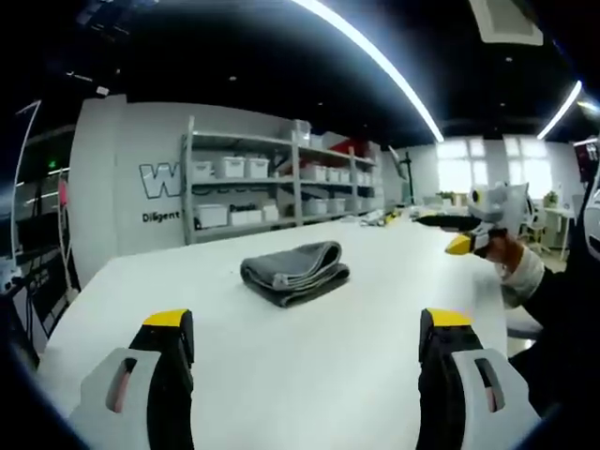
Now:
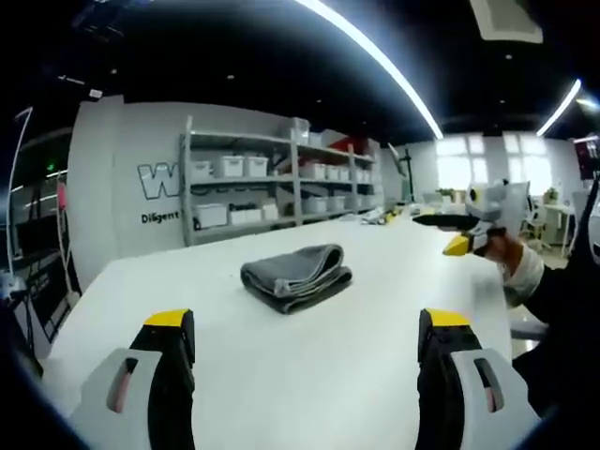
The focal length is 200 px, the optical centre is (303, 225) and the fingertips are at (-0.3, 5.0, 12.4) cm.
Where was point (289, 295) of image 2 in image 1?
[287, 289]
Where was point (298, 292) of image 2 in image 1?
[296, 287]
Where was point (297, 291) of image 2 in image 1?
[295, 285]
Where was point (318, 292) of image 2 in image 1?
[316, 286]
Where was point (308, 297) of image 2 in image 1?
[307, 292]
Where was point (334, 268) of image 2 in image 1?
[332, 264]
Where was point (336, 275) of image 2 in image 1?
[333, 271]
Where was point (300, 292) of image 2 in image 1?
[298, 286]
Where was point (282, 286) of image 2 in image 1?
[281, 280]
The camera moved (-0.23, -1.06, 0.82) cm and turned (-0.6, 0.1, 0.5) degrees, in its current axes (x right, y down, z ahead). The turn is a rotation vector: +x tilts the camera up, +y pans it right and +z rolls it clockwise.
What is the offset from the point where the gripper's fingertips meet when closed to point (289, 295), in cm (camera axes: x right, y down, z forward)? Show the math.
Same point in image 1: (287, 289)
Lens distortion: small
With the camera's turn undone = (287, 289) rotated by (0.6, -0.1, -0.5) degrees = (287, 287)
Disparity in y = 287 - 295 = -8 px, too small to triangulate
Depth by eye: about 31.3 cm
Right of the camera: about -2.4 cm
Down from the camera: about 11.5 cm
Offset = (right, down, depth) - fingertips = (-2.4, 11.5, 31.3) - (-0.3, 5.0, 12.4) = (-2.1, 6.5, 18.9) cm
Between the fingers? no
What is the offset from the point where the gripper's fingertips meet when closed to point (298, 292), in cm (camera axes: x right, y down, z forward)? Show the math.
Same point in image 1: (296, 287)
Lens distortion: small
With the camera's turn undone = (296, 287) rotated by (0.6, -0.1, -0.5) degrees = (296, 285)
Disparity in y = 285 - 292 = -7 px, too small to triangulate
Depth by eye: about 31.8 cm
Right of the camera: about -0.8 cm
Down from the camera: about 11.2 cm
Offset = (right, down, depth) - fingertips = (-0.8, 11.2, 31.8) - (-0.3, 5.0, 12.4) = (-0.5, 6.2, 19.4) cm
Between the fingers? no
